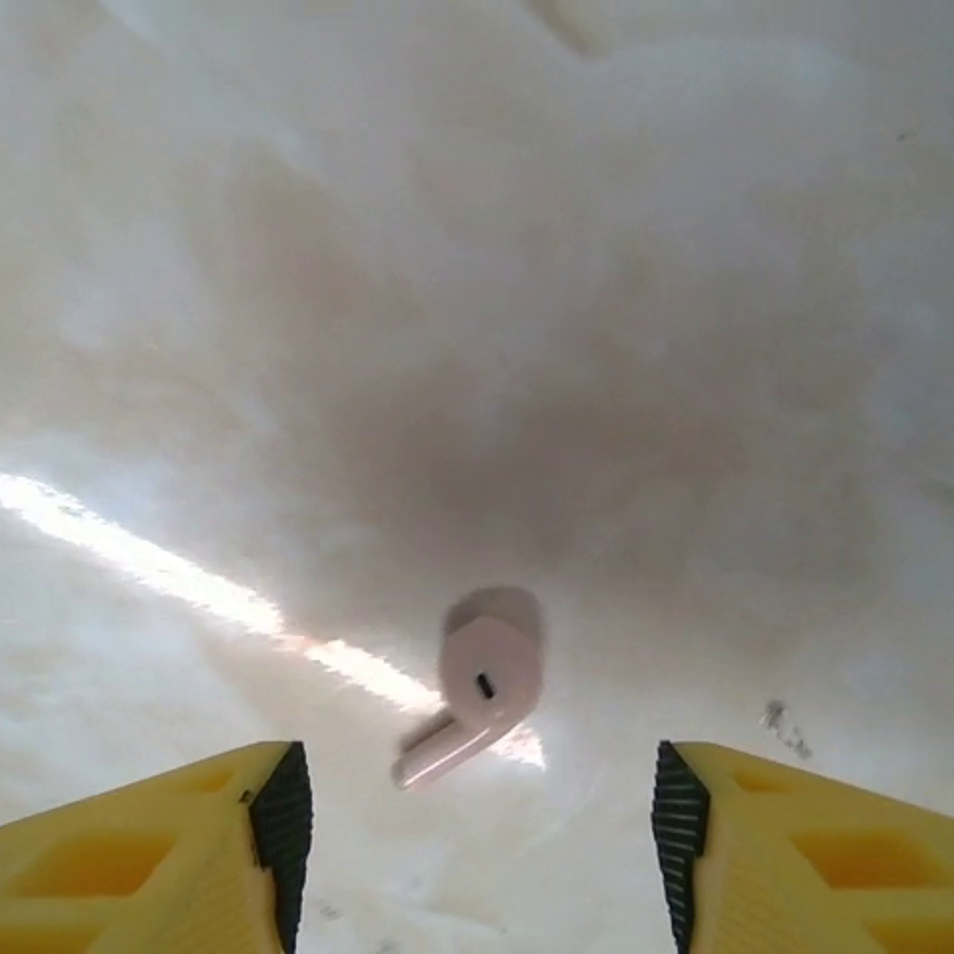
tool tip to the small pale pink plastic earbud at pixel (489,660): 2.9 cm
